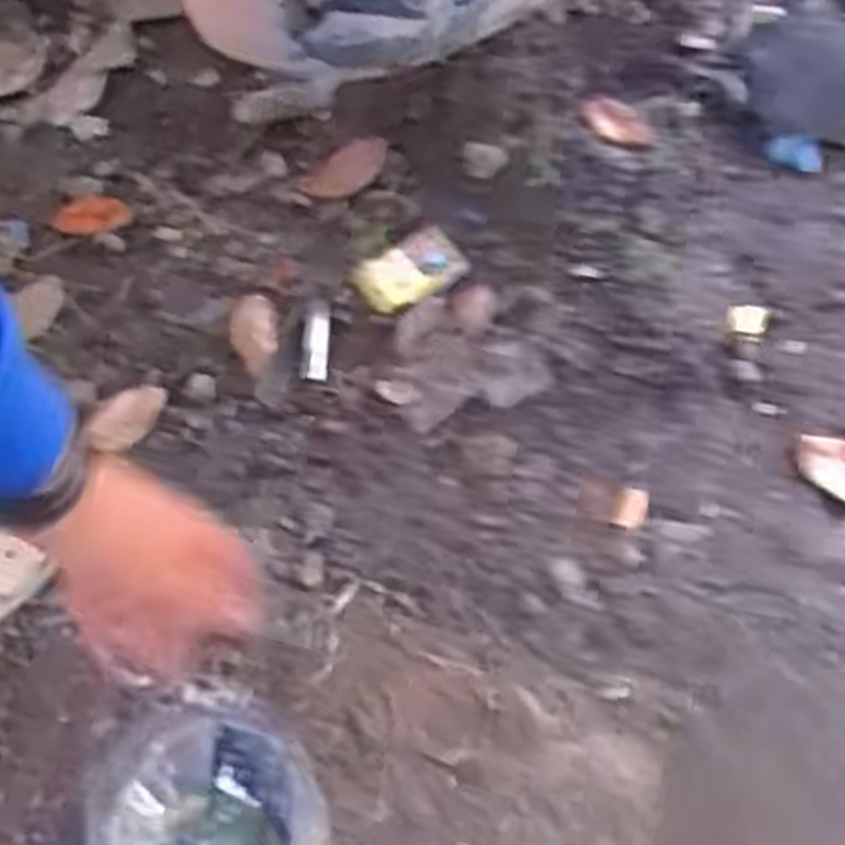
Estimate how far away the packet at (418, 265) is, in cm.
142.2
